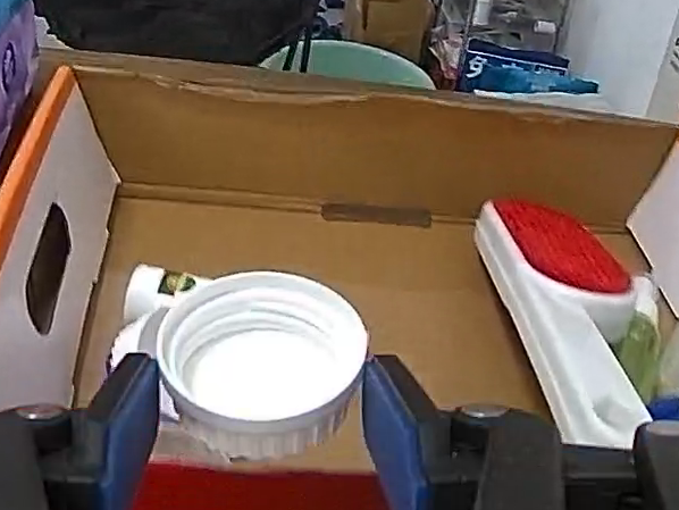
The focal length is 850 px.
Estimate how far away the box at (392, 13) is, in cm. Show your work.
Physical size ≈ 23.4 cm
Edge pixels: (346, 11), (432, 16)
Size in pixels = √((432 − 346)² + (16 − 11)²) = 86 px
Distance from the camera = focal length × physical size / size in pixels = 850 × 23.4 / 86 = 231.3 cm
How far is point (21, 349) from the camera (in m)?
0.275
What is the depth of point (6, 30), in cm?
44.8
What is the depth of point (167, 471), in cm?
20.9
